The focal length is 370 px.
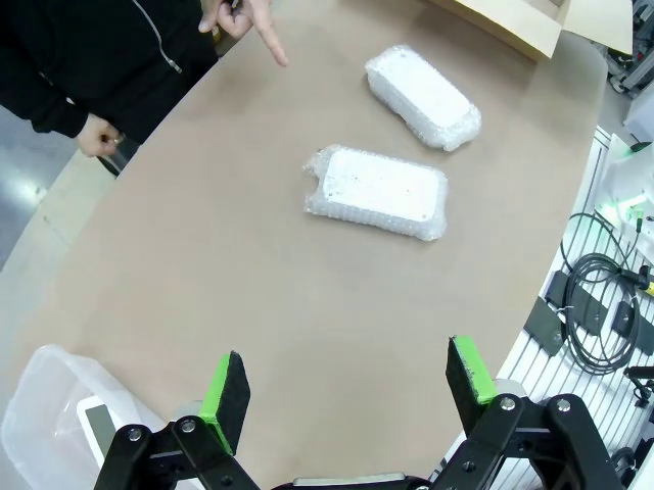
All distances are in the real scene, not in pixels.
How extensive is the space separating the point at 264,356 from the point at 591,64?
2.629 ft

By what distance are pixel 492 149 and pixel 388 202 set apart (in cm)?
20.9

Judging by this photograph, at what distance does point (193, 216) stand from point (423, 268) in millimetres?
310

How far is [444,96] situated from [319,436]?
18.52 inches

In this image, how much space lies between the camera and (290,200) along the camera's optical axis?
47.9 cm

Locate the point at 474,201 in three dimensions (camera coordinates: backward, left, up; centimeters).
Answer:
(-47.9, -20.5, 6.6)

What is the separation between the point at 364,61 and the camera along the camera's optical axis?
1.732 feet

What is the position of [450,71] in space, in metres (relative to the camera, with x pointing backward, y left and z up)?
(-0.525, -0.200, 0.286)

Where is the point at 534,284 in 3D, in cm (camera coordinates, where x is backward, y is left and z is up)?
(-45.5, -28.9, -4.8)

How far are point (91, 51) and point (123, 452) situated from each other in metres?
0.56

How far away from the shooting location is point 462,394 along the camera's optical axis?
0.12 m

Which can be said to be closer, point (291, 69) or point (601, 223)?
point (291, 69)

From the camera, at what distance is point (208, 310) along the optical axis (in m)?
0.45

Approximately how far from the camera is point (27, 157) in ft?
4.94

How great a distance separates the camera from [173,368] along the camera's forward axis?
1.421ft

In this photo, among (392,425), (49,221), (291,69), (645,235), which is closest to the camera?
(392,425)

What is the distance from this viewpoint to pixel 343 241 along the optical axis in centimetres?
46.8

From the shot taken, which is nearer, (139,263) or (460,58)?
(139,263)

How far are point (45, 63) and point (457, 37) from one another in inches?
26.22

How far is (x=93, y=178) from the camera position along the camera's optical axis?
1.45 metres

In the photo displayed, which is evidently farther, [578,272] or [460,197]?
[578,272]

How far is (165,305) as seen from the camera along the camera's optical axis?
1.476ft

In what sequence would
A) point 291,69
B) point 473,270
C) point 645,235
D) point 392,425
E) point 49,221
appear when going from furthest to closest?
point 49,221 > point 645,235 > point 291,69 > point 473,270 > point 392,425
